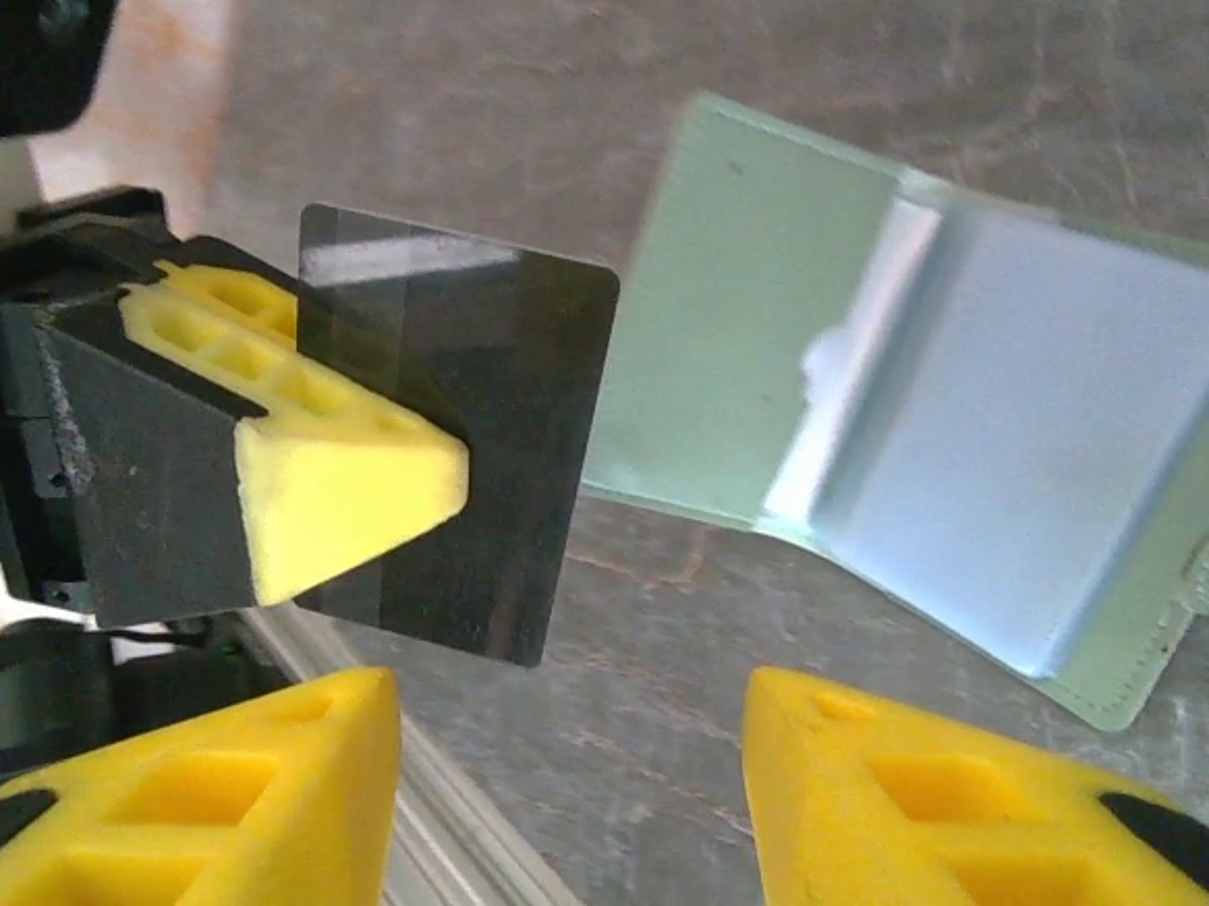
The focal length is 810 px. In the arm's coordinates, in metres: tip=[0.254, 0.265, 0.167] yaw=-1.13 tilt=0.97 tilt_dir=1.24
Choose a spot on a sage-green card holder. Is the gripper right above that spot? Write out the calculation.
Sage-green card holder: pixel (886, 367)
Spot straight below the gripper: (999, 615)
Error right in the image ≈ -0.022 m
Error up in the image ≈ 0.061 m
Image right, in the arm's axes = (cos(yaw), sin(yaw)) = (cos(-1.13), sin(-1.13)) = (0.427, -0.904)
Image up, in the arm's axes = (-sin(yaw), cos(yaw)) = (0.904, 0.427)
Move = error right · image right + error up · image up = -0.022 · (0.427, -0.904) + 0.061 · (0.904, 0.427) = (0.046, 0.046) m
New position = tip + move = (0.254, 0.265) + (0.046, 0.046) = (0.300, 0.311) m
Length of the move = √(0.046² + 0.046²) = 0.065 m
Lined up (within 0.02 m)? 0.065 ≥ 0.02, so no
